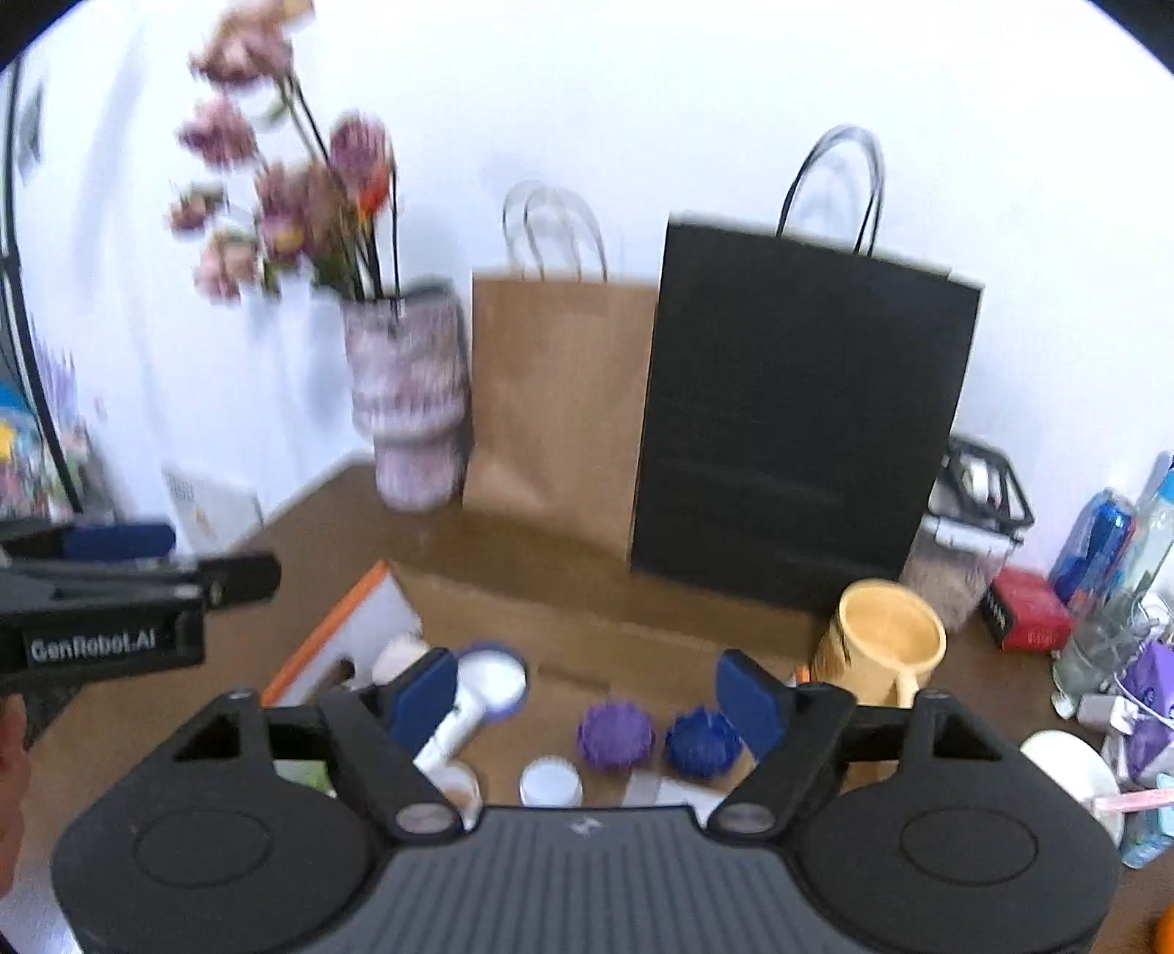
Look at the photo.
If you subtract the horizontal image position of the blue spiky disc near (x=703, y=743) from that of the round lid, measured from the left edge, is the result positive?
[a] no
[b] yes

[a]

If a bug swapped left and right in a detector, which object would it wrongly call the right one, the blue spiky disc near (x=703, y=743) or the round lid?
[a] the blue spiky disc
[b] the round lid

[b]

